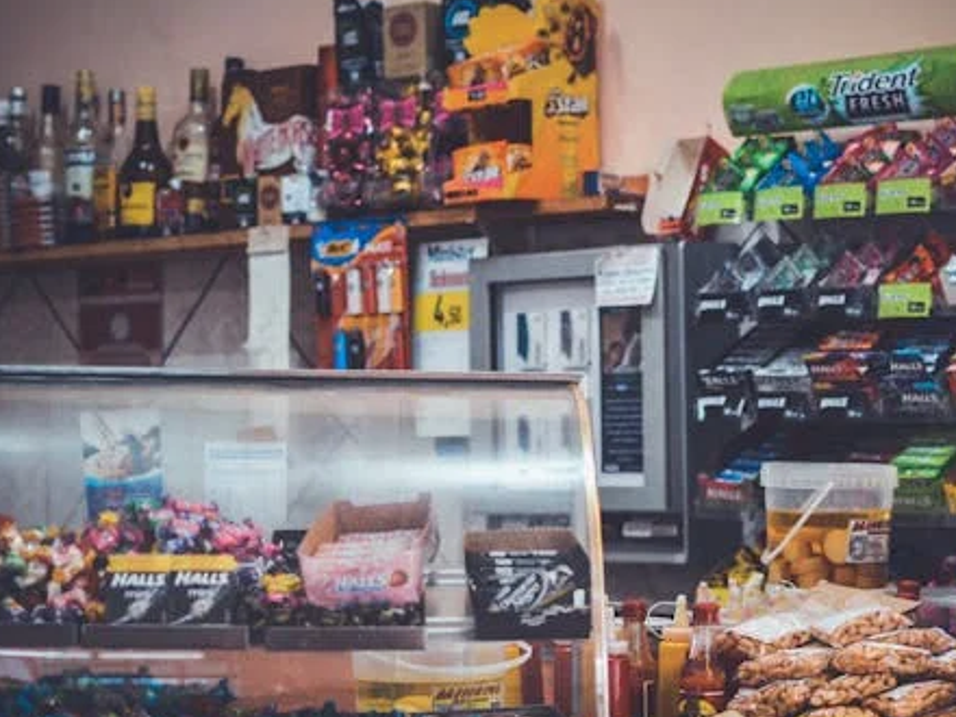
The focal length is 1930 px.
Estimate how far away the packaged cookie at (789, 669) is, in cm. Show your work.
Endpoints: (735, 673), (831, 659)
Actual span ≈ 15.2 cm
Span in the image = √((831 − 735)² + (673 − 659)²) = 97 px
Depth = focal length × actual span ÷ span in the image = 1930 × 15.2 ÷ 97 = 302.4 cm
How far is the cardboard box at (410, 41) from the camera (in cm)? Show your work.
Endpoints: (410, 1), (410, 80)
Actual span ≈ 22.8 cm
Span in the image = 80 − 1 = 79 px
Depth = focal length × actual span ÷ span in the image = 1930 × 22.8 ÷ 79 = 557.0 cm
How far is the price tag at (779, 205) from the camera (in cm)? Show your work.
Endpoints: (753, 204), (807, 203)
Actual span ≈ 12.9 cm
Span in the image = √((807 − 753)² + (204 − 203)²) = 54 px
Depth = focal length × actual span ÷ span in the image = 1930 × 12.9 ÷ 54 = 461.1 cm
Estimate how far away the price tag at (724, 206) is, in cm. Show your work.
Endpoints: (694, 209), (748, 207)
Actual span ≈ 13.3 cm
Span in the image = √((748 − 694)² + (209 − 207)²) = 54 px
Depth = focal length × actual span ÷ span in the image = 1930 × 13.3 ÷ 54 = 475.4 cm
